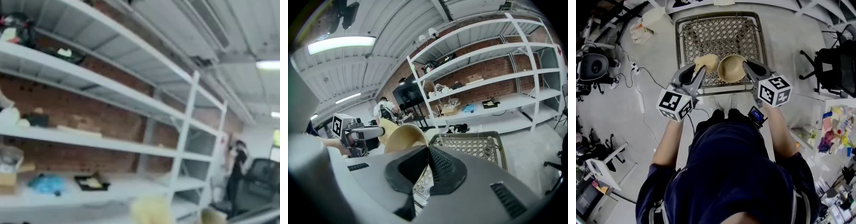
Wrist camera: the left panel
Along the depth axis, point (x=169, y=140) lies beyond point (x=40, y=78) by 1.11 metres.
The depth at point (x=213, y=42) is 2.08 metres.
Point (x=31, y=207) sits 1.25 metres from the camera.
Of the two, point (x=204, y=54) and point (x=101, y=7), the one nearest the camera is point (x=101, y=7).
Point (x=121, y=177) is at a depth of 1.63 metres.
